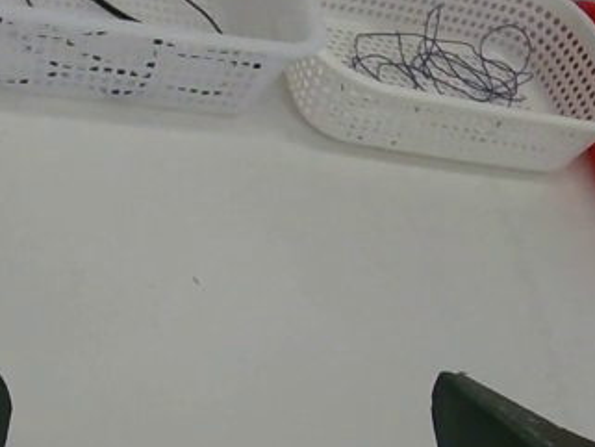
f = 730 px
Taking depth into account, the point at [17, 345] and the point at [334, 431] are 219 mm apart.
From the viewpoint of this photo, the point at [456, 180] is 712 mm away.
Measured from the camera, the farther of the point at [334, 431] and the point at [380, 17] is the point at [380, 17].
